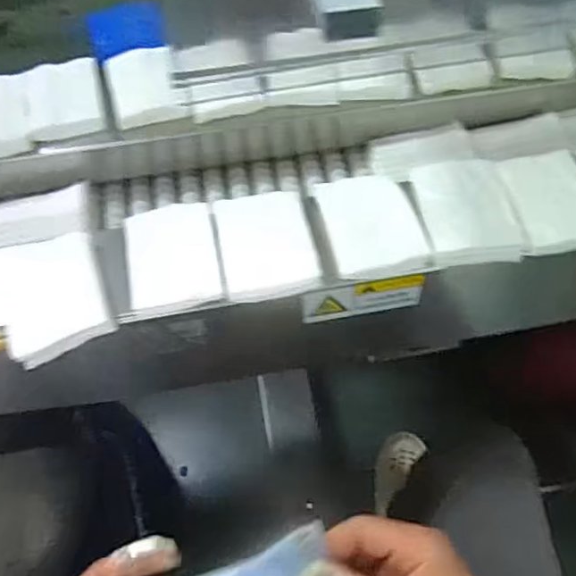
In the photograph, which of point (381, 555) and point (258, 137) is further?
point (258, 137)

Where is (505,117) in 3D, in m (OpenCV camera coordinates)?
(0.232, -0.183, 0.619)

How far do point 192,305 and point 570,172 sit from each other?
0.345 meters

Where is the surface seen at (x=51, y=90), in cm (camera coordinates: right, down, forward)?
(-24.2, -20.2, 59.2)

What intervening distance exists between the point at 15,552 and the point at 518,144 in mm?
782

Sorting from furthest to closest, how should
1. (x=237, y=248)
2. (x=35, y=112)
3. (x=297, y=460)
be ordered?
(x=297, y=460) > (x=35, y=112) > (x=237, y=248)

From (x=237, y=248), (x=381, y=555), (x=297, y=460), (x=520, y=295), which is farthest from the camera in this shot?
(x=297, y=460)

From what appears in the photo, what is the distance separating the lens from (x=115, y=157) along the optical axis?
633mm

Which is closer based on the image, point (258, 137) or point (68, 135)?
point (68, 135)

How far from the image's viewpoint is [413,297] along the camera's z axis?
51.0 cm

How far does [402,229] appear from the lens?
0.483 meters

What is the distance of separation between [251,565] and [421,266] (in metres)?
0.260

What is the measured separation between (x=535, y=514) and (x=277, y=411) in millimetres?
669

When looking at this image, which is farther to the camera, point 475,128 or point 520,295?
point 520,295

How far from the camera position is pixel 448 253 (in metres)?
0.471

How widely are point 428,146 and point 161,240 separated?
30.4cm

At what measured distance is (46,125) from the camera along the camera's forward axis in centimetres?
58.0

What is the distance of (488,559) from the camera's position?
1.991ft

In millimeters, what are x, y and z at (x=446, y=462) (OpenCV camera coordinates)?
(186, 205, 677)

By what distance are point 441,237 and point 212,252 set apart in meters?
0.191

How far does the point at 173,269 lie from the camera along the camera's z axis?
468mm

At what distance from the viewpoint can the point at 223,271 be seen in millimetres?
469

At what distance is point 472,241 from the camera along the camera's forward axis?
0.475 meters
